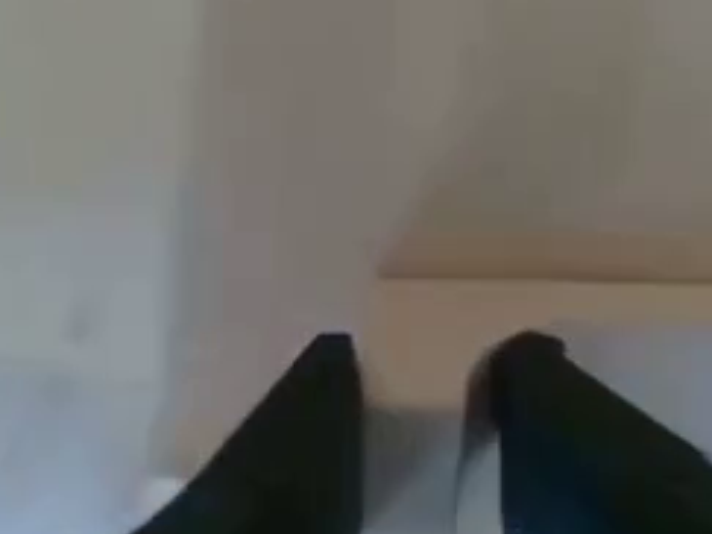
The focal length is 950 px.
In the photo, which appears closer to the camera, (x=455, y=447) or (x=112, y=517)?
(x=455, y=447)

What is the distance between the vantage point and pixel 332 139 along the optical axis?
101 millimetres

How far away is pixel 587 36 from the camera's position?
3.78 inches

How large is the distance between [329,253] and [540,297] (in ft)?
0.077

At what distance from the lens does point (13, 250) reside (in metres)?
0.108

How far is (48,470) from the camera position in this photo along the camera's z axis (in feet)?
0.402

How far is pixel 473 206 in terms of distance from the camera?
0.104 m

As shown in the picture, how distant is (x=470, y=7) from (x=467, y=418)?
0.041 m

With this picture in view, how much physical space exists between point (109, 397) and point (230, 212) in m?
0.030

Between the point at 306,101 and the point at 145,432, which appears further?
the point at 145,432

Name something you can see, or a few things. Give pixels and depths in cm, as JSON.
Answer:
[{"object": "pale wood block", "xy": [432, 341], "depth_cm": 9.9}]

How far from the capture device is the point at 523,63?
0.319ft

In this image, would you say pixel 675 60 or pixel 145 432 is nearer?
pixel 675 60

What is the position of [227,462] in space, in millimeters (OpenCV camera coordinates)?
(-10, 16, 76)

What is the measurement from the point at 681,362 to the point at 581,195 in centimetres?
2.0

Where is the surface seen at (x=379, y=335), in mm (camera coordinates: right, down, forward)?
(2, 7, 101)

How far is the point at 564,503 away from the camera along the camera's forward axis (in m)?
0.077

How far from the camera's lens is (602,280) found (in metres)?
0.104
